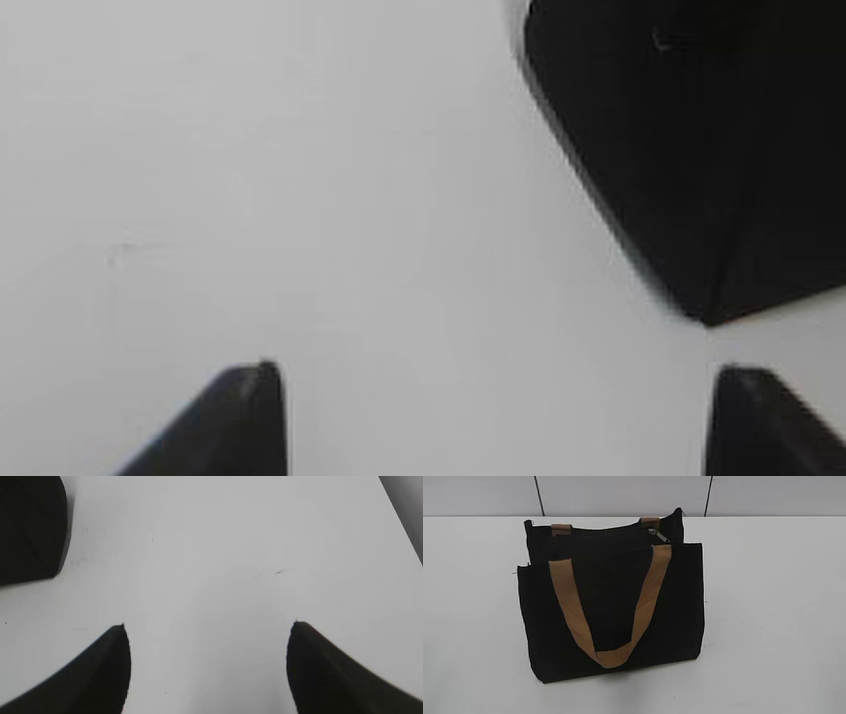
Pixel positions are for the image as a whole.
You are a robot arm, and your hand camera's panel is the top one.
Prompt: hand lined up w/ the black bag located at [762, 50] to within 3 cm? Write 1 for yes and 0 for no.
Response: 0

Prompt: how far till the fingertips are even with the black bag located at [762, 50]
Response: About 22 cm, forward only.

